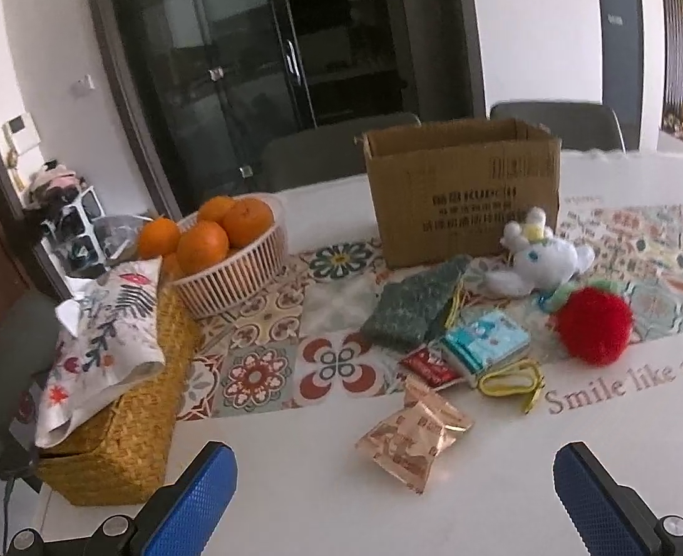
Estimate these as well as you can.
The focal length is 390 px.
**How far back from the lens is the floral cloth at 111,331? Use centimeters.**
27.0 centimeters

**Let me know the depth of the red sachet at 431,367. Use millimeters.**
329 millimeters

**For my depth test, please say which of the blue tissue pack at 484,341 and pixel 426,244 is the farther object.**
pixel 426,244

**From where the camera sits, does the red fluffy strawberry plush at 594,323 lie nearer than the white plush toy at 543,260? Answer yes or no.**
yes

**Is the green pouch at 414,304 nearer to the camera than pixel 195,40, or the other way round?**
the green pouch at 414,304

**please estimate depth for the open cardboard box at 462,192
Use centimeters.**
42.4 centimeters

